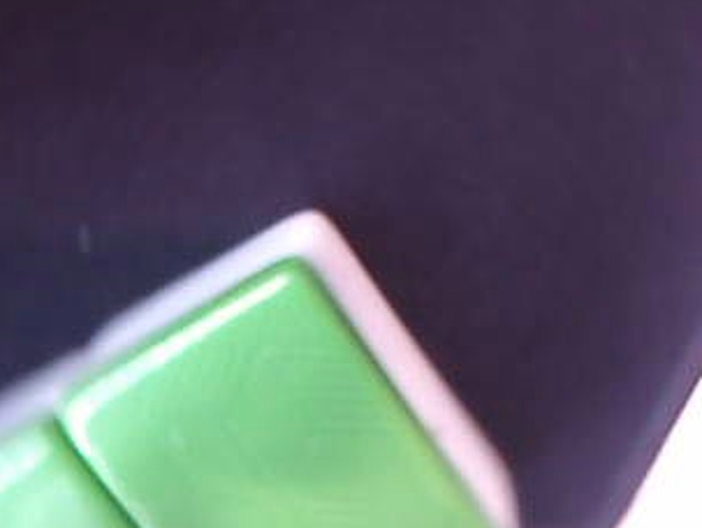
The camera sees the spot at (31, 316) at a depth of 5.4 inches.
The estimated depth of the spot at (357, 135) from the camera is 4.9 inches.
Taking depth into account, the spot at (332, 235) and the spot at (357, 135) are 0.5 inches apart.
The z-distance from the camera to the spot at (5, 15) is 4.8 inches.
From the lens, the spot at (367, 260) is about 5.1 inches away.
